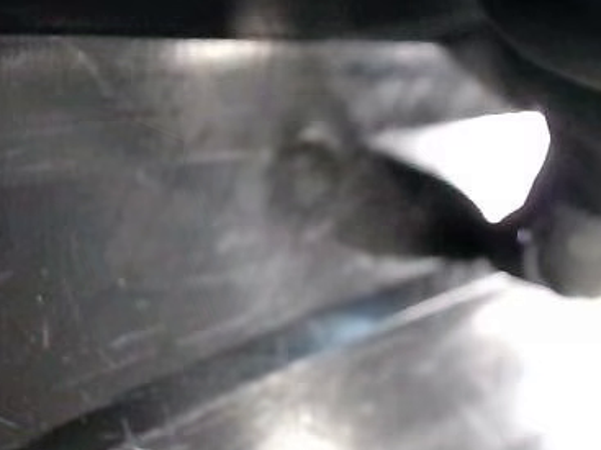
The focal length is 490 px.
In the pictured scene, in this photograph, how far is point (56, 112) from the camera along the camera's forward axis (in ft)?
0.229

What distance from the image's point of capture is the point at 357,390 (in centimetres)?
10.2

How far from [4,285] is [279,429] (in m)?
0.053

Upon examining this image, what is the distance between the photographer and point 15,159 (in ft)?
0.224

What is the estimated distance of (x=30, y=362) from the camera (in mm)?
73

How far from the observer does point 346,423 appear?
10.1cm

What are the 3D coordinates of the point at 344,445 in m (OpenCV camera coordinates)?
(0.009, 0.044, 0.101)

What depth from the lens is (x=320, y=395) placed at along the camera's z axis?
98 mm

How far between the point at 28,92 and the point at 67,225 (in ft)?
0.062

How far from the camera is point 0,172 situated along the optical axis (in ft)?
0.222

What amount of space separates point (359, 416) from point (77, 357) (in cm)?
5.6

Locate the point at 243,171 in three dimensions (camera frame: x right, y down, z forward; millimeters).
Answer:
(-10, -9, 86)

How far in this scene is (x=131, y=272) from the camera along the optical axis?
0.078 metres

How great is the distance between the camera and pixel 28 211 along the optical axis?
2.75 inches

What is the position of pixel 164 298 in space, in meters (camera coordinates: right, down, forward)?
(-0.022, 0.012, 0.082)
